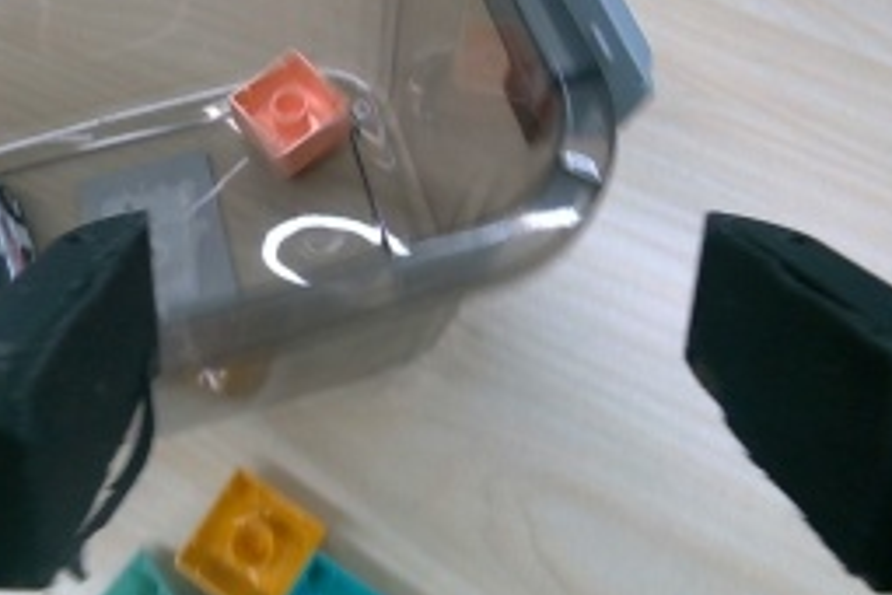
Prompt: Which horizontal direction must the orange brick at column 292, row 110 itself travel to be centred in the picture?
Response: right

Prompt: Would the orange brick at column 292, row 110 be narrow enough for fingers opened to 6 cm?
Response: Yes.

